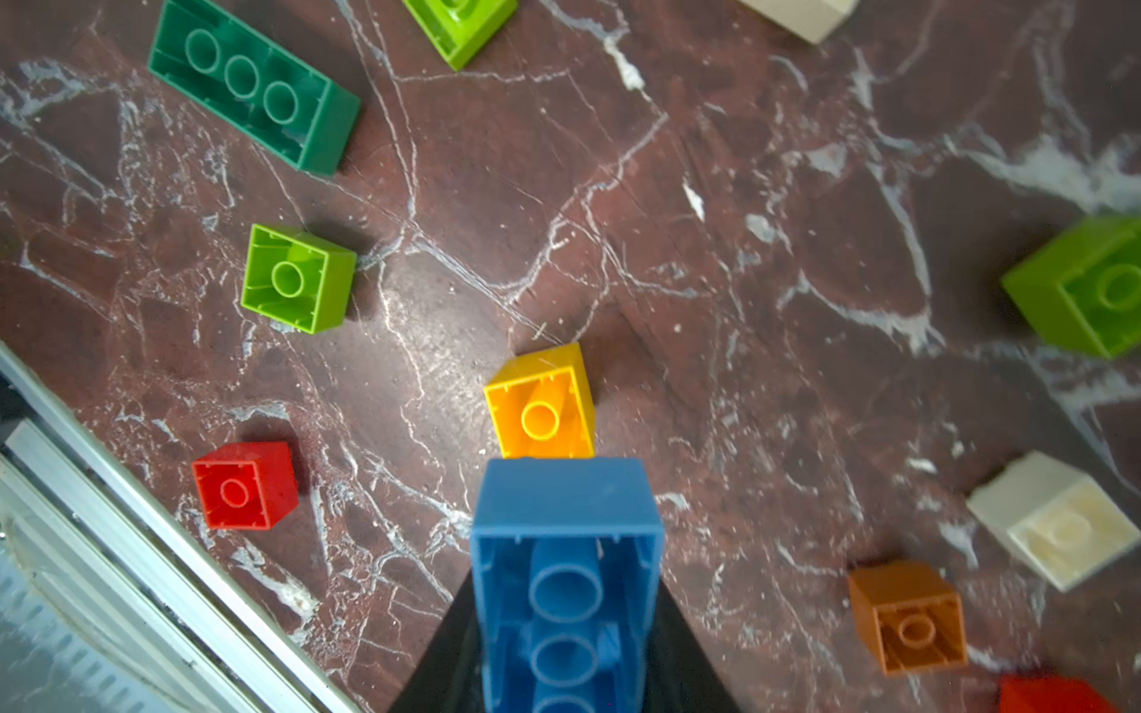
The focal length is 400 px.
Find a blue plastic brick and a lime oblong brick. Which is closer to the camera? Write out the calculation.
Blue plastic brick: at (568, 533), depth ~ 6.6 cm
Lime oblong brick: at (299, 271), depth ~ 15.6 cm
Comparison: 6.6 < 15.6
Closer: blue plastic brick
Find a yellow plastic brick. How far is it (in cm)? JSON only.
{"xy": [541, 404], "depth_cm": 13.9}
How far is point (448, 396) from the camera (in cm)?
18.5
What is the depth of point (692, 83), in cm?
15.0
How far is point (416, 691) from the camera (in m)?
0.06
